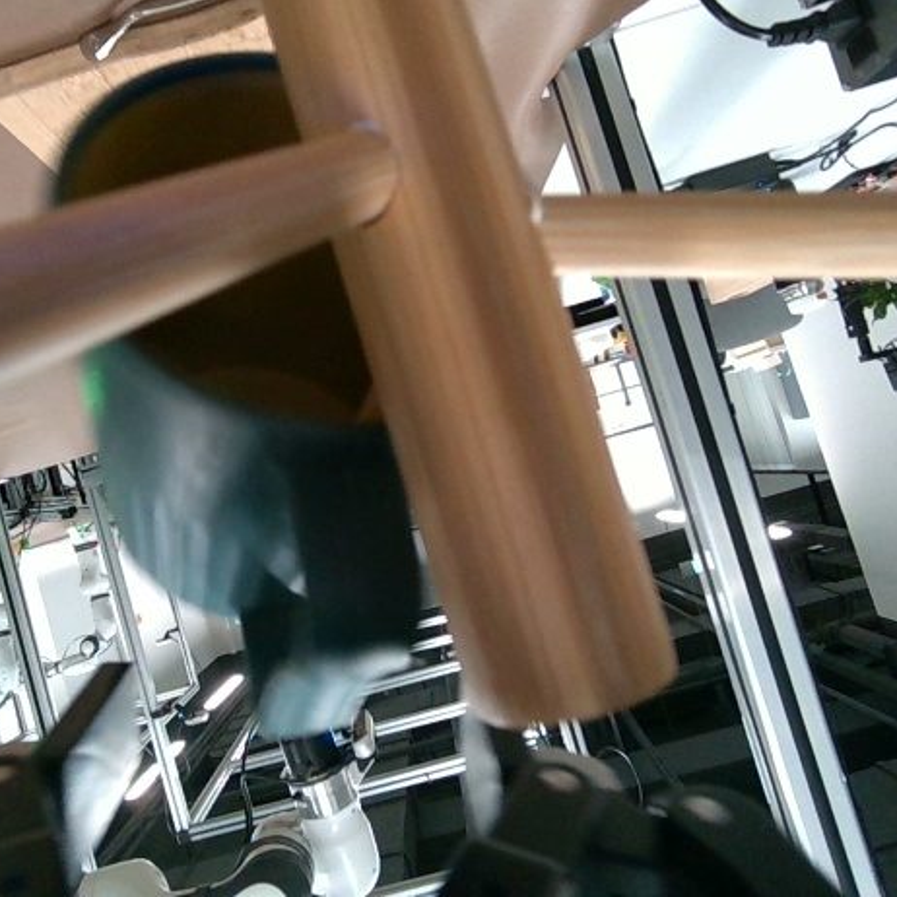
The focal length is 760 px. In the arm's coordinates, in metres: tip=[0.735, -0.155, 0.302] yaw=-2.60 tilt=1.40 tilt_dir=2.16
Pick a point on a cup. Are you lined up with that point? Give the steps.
Cup: at (247, 511)
Going straight down, the gripper lands: above the image
Gap right in the image ≈ 0.010 m
Gap up in the image ≈ 0.051 m (measured parallel to the ground, though from here the point appears below the landing spot)
Image right, in the arm's axes = (cos(yaw), sin(yaw)) = (cos(-2.60), sin(-2.60)) = (-0.857, -0.516)
Image up, in the arm's axes = (-sin(yaw), cos(yaw)) = (0.516, -0.857)
Move = gap right × image right + gap up × image up = 0.010 × (-0.857, -0.516) + 0.051 × (0.516, -0.857) = (0.018, -0.049) m
Target = tip + move = (0.735, -0.155) + (0.018, -0.049) = (0.753, -0.204) m
Length of the move = √(0.018² + (-0.049)²) = 0.052 m
Lined up (within 0.02 m)? 0.052 ≥ 0.02, so no
